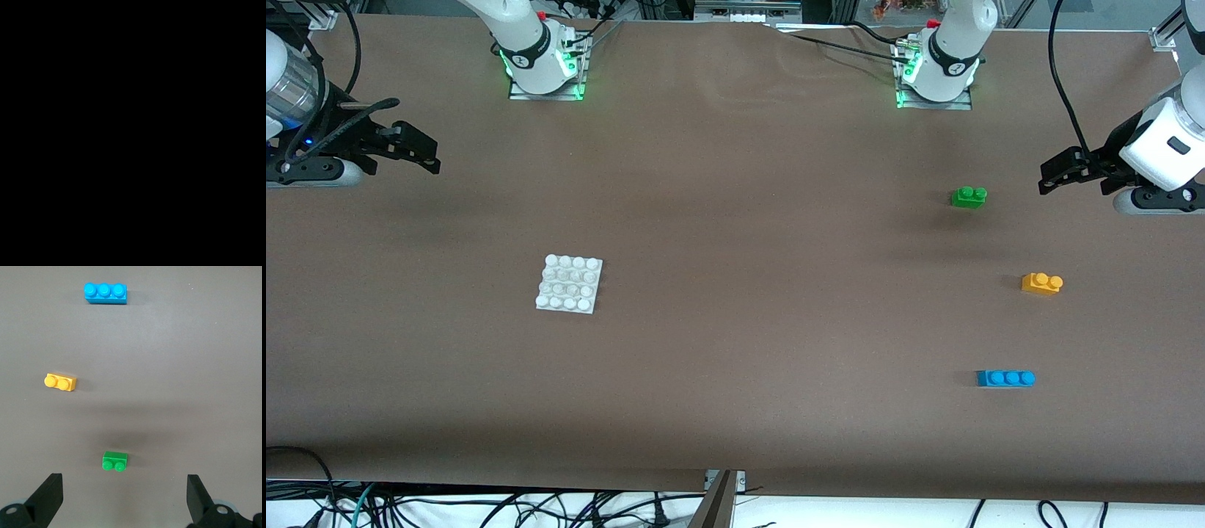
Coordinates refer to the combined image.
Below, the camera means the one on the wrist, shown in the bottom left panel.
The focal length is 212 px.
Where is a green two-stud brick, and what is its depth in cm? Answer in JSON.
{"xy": [114, 461], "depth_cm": 55.3}
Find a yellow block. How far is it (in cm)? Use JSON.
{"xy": [61, 382], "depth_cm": 50.9}
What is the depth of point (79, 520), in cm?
64.0
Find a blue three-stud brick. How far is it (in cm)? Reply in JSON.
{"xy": [105, 293], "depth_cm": 46.9}
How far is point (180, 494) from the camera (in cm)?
62.3
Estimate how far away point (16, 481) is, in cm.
61.1
